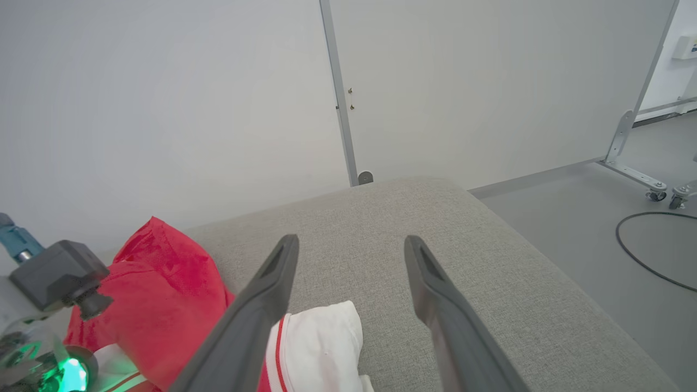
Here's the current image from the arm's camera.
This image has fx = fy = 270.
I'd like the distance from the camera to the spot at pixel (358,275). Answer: I'd estimate 12.5 in.
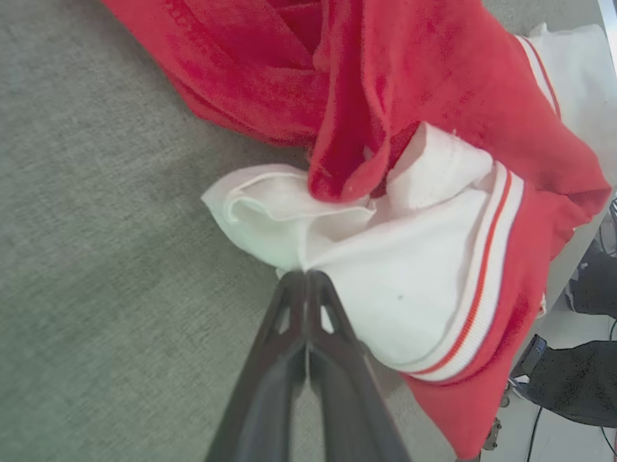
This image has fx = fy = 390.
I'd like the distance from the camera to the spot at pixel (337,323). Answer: I'd estimate 3.4 in.
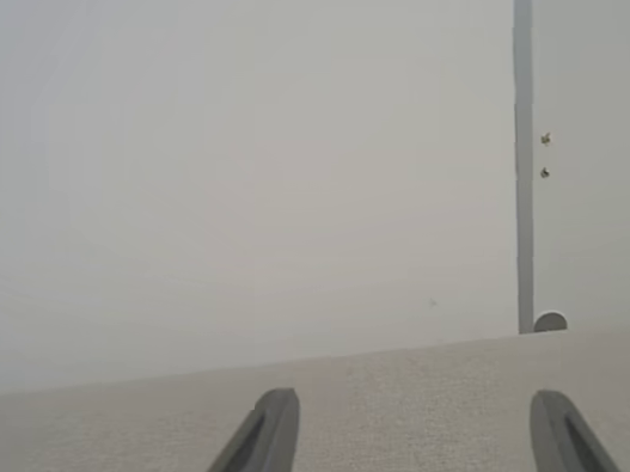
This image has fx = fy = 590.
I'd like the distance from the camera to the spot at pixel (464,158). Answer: I'd estimate 24.2 in.
